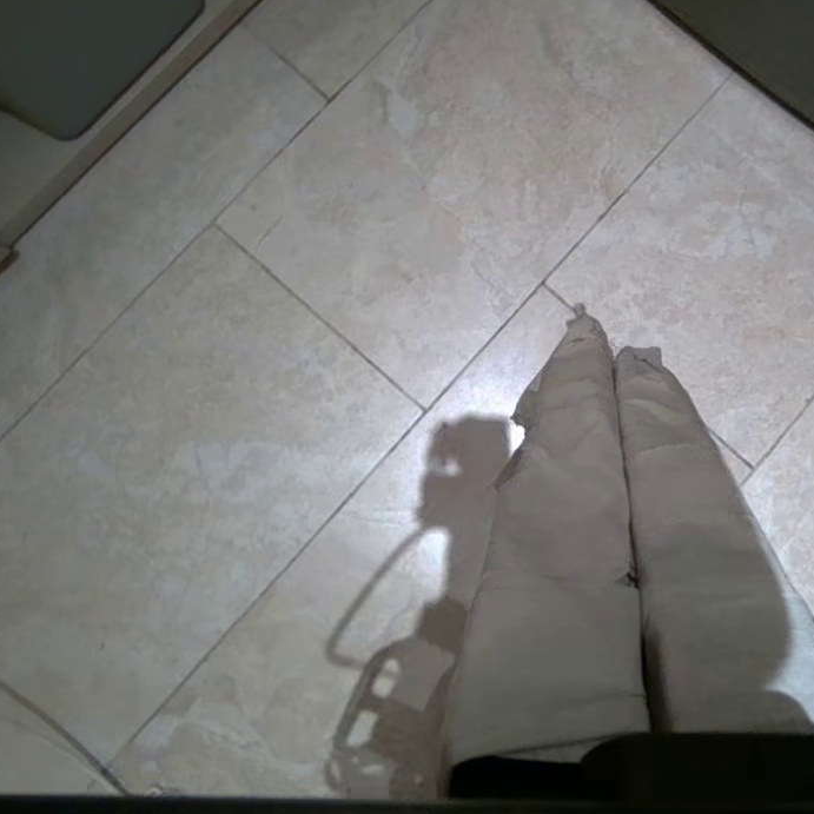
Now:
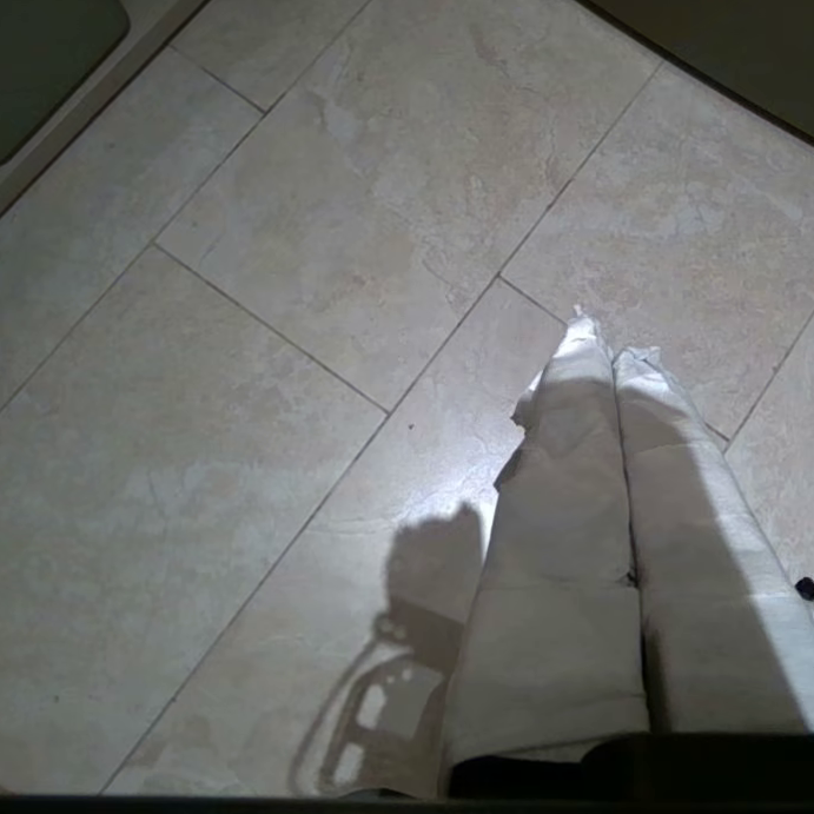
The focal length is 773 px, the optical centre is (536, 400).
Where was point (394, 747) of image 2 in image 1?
[404, 721]
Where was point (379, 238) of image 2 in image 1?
[431, 235]
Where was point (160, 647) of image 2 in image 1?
[197, 609]
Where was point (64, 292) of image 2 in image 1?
[127, 265]
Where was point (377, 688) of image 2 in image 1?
[393, 663]
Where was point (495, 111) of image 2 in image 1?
[556, 113]
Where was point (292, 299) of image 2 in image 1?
[342, 290]
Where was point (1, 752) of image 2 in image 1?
[51, 688]
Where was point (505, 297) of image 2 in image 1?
[548, 305]
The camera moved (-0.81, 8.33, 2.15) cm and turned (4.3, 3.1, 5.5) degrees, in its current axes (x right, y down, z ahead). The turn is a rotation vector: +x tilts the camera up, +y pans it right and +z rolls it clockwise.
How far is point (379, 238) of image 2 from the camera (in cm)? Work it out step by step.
Same point in image 1: (431, 235)
Lens distortion: small
Without the rotation = (431, 235) rotated by (-4.3, -3.1, -5.5) degrees = (377, 306)
Shift in y = 306 − 238 = 68 px
Pixels from centre = 306 − 400 = -94 px
Depth = (focal length × move down − pixels from centre × move ahead) / shift = (773 × 8.33 − (-94) × 2.15) / 68 = (6439.09 − (-202.1)) / 68 = 6641.19 / 68 = 97.7 cm
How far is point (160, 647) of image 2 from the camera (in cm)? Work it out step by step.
Same point in image 1: (197, 609)
Lens distortion: small
Without the rotation = (197, 609) rotated by (-4.3, -3.1, -5.5) degrees = (162, 714)
Shift in y = 714 − 647 = 67 px
Pixels from centre = 714 − 400 = 314 px
Depth = (focal length × move down − pixels from centre × move ahead) / shift = (773 × 8.33 − 314 × 2.15) / 67 = (6439.09 − 675.1) / 67 = 5763.99 / 67 = 86.0 cm
